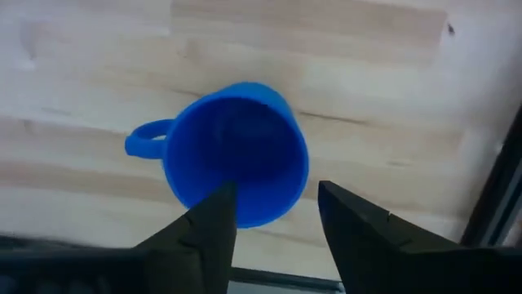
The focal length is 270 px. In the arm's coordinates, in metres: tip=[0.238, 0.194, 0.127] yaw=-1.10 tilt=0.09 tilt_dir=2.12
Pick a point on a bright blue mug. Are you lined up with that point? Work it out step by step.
Bright blue mug: pixel (234, 140)
Spot straight below the gripper: (286, 113)
Gap right in the picture ≈ -0.045 m
Gap up in the picture ≈ -0.022 m
Picture right, in the arm's axes = (cos(yaw), sin(yaw)) = (cos(-1.10), sin(-1.10)) = (0.454, -0.891)
Picture up, in the arm's axes = (-sin(yaw), cos(yaw)) = (0.891, 0.454)
Move = gap right × picture right + gap up × picture up = -0.045 × (0.454, -0.891) + (-0.022) × (0.891, 0.454) = (-0.040, 0.030) m
New position = tip + move = (0.238, 0.194) + (-0.040, 0.030) = (0.198, 0.224) m
Distance to move = √((-0.040)² + 0.030²) = 0.050 m
Lined up (within 0.02 m)? 0.050 ≥ 0.02, so no
